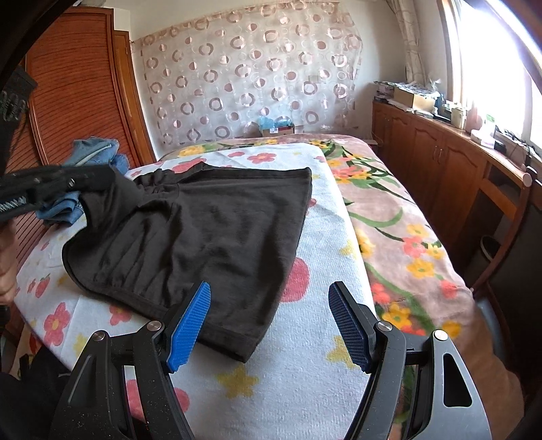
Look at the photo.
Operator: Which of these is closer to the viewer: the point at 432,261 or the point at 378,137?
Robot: The point at 432,261.
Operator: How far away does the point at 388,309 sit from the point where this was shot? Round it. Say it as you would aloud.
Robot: Thirty-eight centimetres.
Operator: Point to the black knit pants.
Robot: 203,234
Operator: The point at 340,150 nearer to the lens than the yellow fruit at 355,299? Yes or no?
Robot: Not in view.
